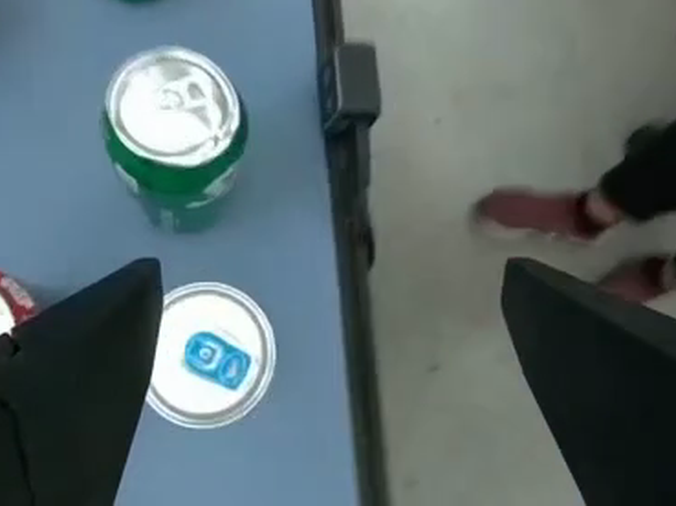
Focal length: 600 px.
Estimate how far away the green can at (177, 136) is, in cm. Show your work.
Actual size ≈ 6.1 cm
Edge pixels: (122, 176), (237, 95)
Size in pixels = √((237 − 122)² + (176 − 95)²) = 141 px
Depth = focal length × actual size / size in pixels = 600 × 6.1 / 141 = 26.0 cm
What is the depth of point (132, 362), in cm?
9.0
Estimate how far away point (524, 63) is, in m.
1.334
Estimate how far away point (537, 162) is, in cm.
128.6
